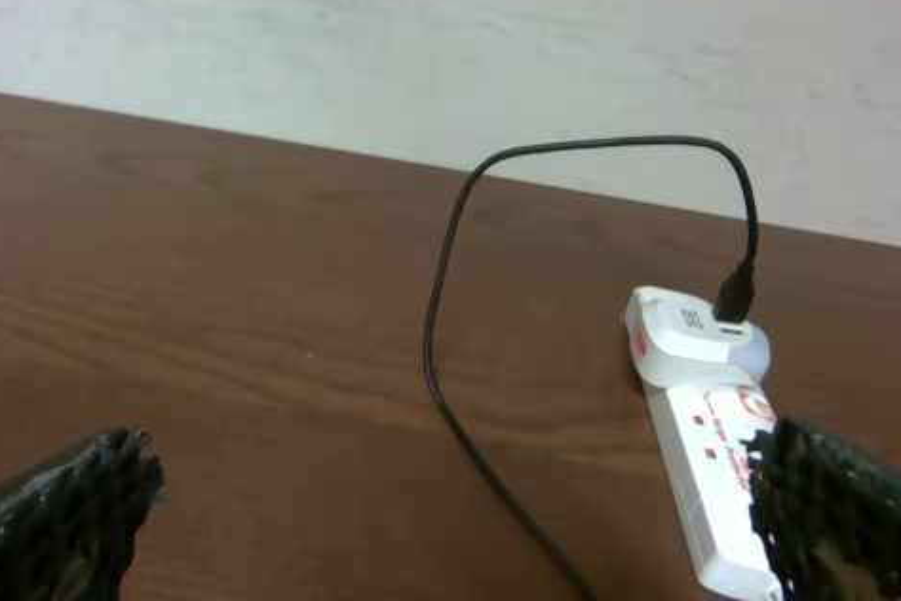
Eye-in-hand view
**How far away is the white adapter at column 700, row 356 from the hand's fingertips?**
272 mm away.

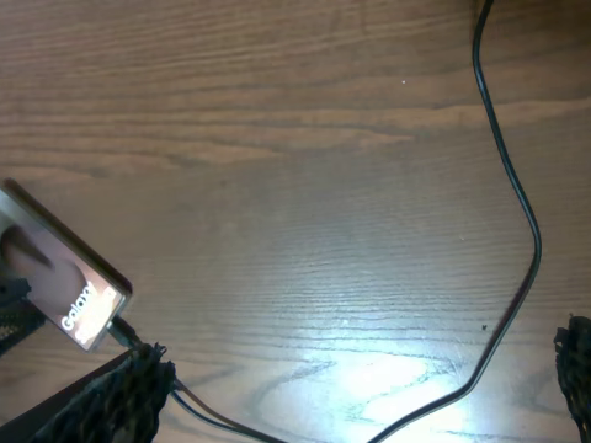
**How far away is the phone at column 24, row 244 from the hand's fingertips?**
406 mm away.

